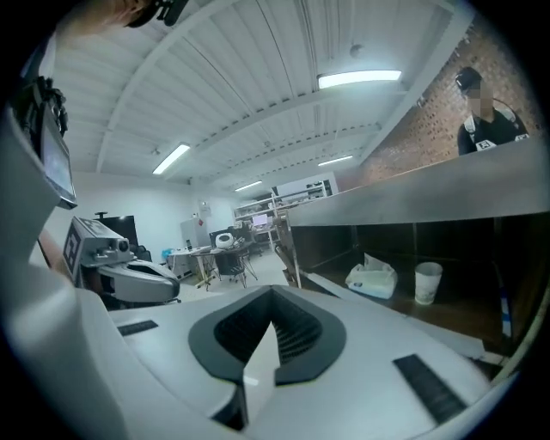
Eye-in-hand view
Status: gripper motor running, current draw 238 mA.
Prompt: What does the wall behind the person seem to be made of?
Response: It seems to be made of brick.

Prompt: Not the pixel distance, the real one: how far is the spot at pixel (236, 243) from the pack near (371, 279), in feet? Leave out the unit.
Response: 6.2

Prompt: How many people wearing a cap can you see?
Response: One person

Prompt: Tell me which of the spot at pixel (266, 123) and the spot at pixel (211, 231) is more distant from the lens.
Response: spot at pixel (211, 231)

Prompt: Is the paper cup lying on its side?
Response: No, the cup is standing upright.

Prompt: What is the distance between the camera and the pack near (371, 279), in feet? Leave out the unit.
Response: 1.0

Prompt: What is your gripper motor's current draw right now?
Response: 238 mA

